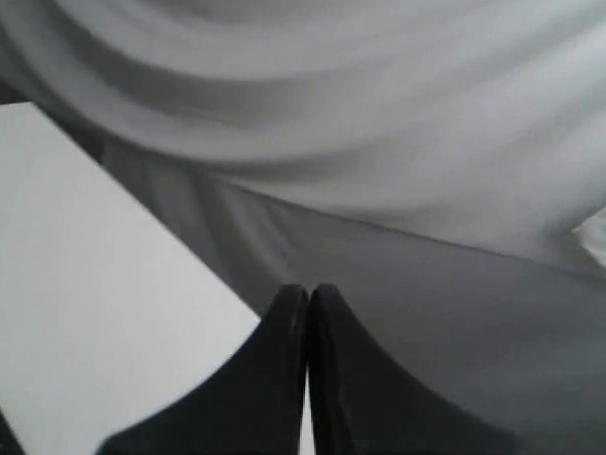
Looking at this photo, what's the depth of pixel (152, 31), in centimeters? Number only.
140.7

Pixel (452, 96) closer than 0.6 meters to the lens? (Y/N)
N.

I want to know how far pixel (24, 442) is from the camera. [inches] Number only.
23.0

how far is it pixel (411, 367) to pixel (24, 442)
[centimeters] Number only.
98.2

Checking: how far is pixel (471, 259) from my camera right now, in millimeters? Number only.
1147

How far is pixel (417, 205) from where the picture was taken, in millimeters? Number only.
1163

